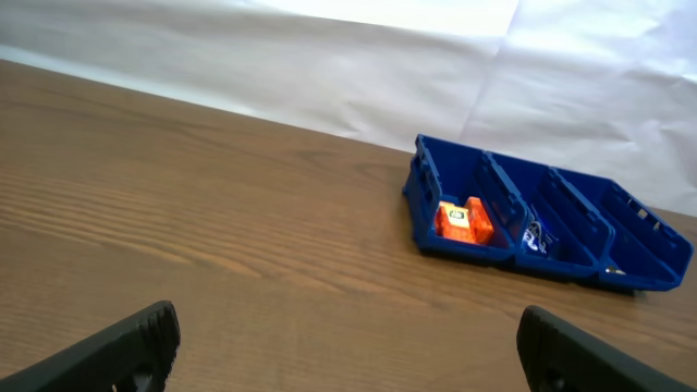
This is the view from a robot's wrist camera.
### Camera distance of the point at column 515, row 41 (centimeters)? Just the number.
51.2

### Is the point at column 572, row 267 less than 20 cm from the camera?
No

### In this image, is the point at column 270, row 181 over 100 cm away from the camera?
No

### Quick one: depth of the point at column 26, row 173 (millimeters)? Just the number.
361

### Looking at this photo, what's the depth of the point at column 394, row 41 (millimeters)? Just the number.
519

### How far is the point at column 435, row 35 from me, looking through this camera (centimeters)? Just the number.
51.1

